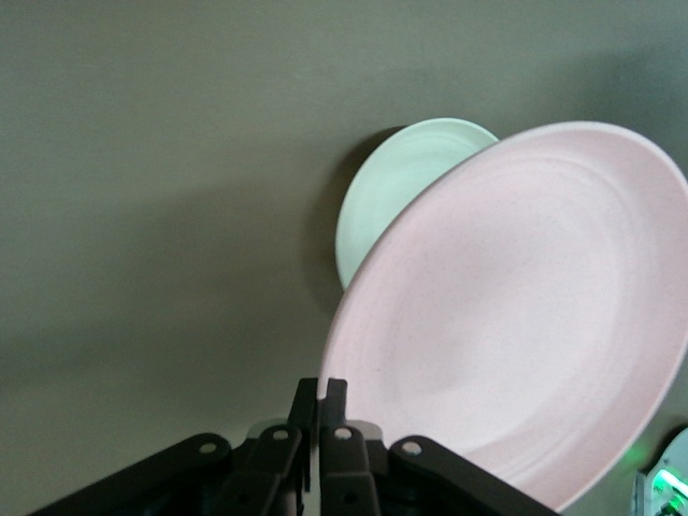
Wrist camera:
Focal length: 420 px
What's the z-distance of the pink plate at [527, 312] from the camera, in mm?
It's about 182 millimeters away.
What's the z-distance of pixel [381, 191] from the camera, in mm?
It's about 327 millimeters away.
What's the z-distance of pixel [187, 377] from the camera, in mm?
It's about 324 millimeters away.
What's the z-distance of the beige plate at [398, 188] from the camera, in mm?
It's about 333 millimeters away.
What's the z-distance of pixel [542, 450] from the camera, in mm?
It's about 207 millimeters away.
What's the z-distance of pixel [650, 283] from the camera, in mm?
It's about 188 millimeters away.
